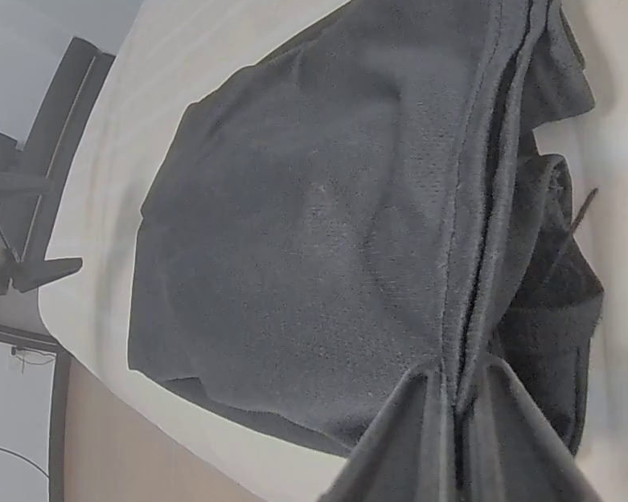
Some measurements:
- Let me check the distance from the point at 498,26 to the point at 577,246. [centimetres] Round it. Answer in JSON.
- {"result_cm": 7}
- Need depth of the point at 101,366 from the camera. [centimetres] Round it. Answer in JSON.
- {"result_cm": 44}
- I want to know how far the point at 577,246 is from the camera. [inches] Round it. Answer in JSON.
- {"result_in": 4}
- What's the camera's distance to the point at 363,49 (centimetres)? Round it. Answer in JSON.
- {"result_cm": 16}
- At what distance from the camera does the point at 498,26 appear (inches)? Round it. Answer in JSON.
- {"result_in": 4}
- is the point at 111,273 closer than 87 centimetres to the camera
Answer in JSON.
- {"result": true}
